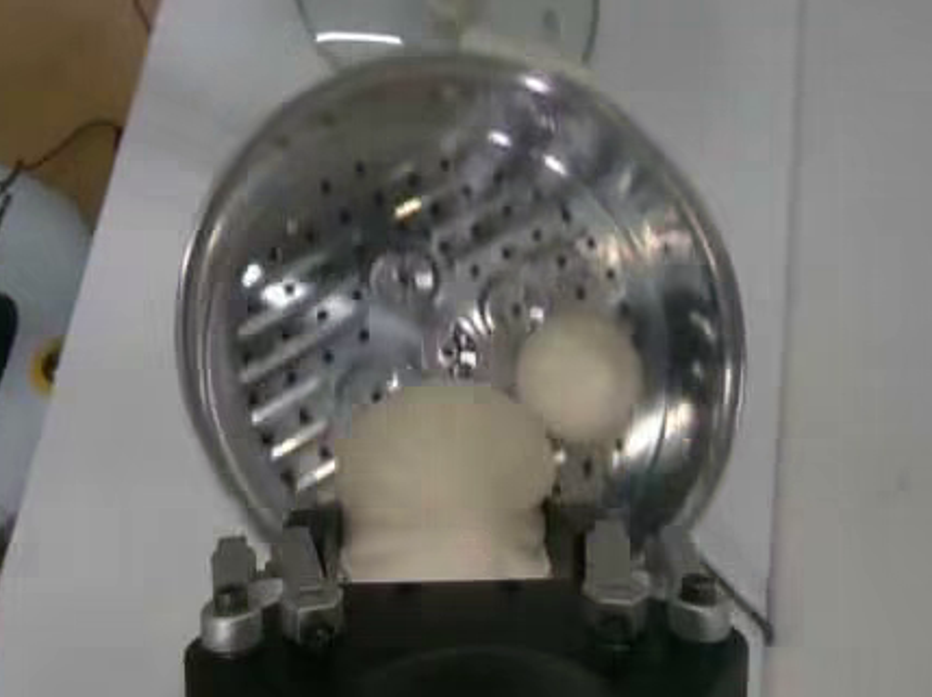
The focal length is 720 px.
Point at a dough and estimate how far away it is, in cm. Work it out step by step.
Location: (578, 359)
Edges: (537, 331), (629, 423)
Size in pixels = √((629 - 537)² + (423 - 331)²) = 130 px
Physical size ≈ 7.4 cm
Depth = focal length · physical size / size in pixels = 720 · 7.4 / 130 = 41.0 cm
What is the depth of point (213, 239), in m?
0.363
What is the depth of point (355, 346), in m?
0.422
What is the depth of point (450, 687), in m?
0.134
